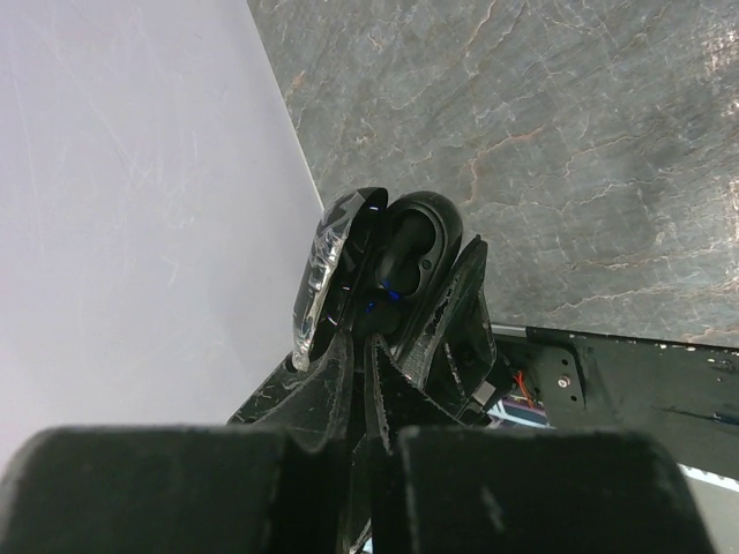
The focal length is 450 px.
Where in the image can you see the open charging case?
(412,245)

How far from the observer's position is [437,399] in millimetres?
184

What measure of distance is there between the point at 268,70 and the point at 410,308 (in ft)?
1.857

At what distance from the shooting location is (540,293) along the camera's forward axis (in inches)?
16.53

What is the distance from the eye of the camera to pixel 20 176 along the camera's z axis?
1.635 feet

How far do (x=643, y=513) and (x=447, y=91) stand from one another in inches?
16.52

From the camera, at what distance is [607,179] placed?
330 mm

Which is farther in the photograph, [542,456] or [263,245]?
[263,245]

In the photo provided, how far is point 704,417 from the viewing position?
1.138 feet

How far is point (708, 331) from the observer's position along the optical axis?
1.056ft

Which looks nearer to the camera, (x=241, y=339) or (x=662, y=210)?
(x=662, y=210)

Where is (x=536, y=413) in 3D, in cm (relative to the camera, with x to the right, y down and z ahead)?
(18.5, 14.9, 49.2)

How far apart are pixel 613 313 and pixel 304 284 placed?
0.322m

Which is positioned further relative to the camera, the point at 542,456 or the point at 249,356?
the point at 249,356

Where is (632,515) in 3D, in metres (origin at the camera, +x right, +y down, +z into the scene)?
(0.018, 0.016, 0.030)

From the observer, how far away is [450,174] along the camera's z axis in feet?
1.445

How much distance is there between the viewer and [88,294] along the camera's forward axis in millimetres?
538

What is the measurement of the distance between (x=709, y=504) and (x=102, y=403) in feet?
2.100
